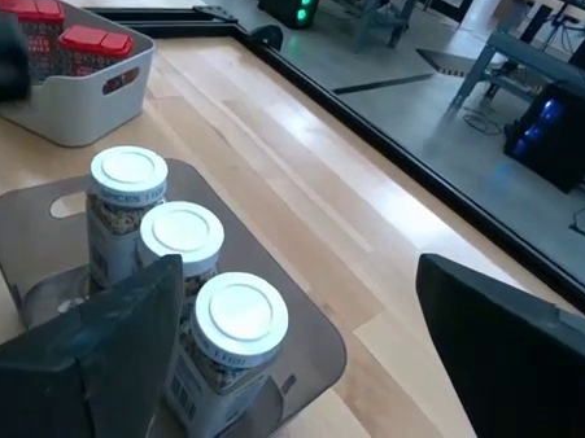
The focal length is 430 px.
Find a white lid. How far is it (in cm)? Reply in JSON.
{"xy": [239, 315], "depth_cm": 19.6}
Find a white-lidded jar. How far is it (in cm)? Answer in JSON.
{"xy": [130, 170], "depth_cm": 25.2}
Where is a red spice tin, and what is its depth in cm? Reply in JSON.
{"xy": [38, 11], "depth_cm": 44.0}
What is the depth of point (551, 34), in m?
2.62
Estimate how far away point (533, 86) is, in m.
2.85
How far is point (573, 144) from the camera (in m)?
2.35
